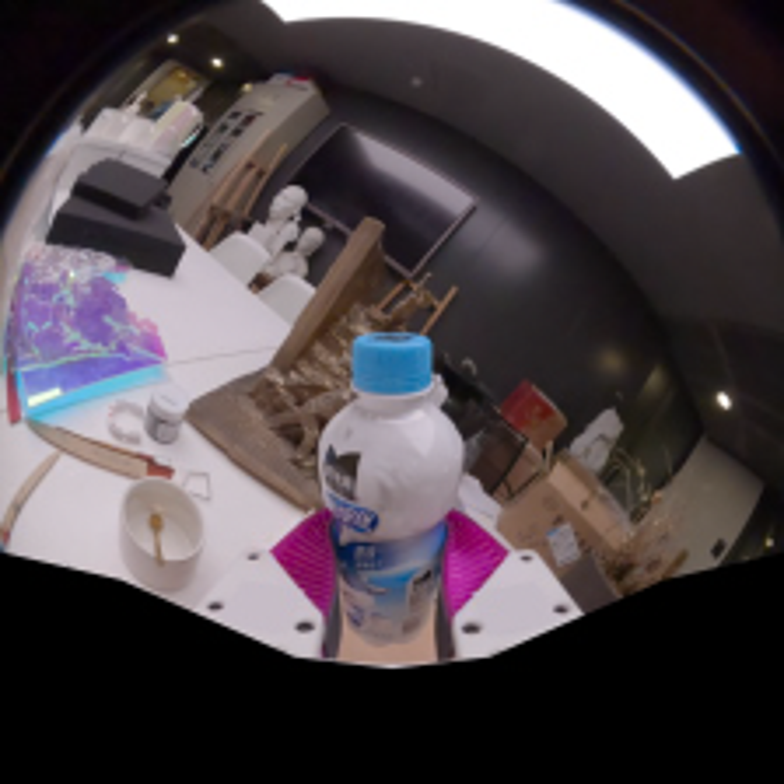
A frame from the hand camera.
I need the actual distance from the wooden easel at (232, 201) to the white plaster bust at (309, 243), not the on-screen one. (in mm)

around 945 millimeters

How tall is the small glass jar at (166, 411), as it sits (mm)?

around 57 millimeters

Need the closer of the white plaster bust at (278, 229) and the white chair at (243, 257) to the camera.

the white chair

